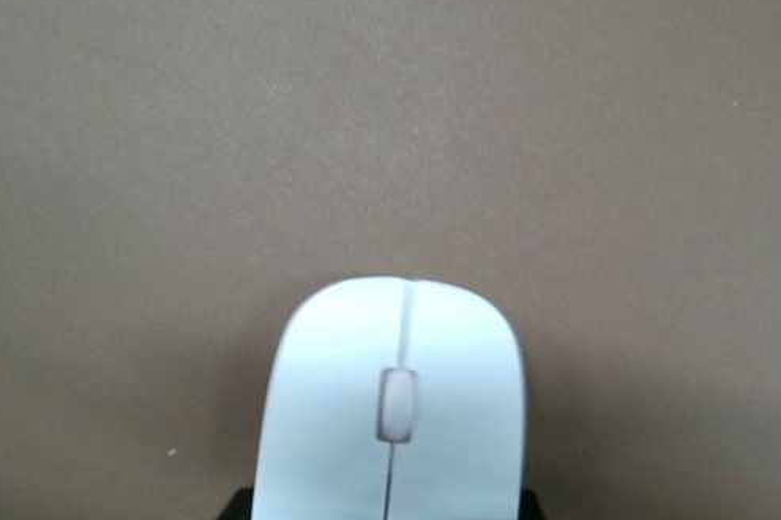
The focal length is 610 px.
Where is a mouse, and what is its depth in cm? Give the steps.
Position in the image: (384, 514)
Edge pixels: (257, 462), (520, 486)
Apparent span = sqrt((520 - 257)^2 + (486 - 462)^2) = 264 px
Actual span: about 5.6 cm
Depth = focal length * actual span / apparent span = 610 * 5.6 / 264 = 12.9 cm
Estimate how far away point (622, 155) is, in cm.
15.0
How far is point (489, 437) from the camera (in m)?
0.131
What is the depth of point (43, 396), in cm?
15.4
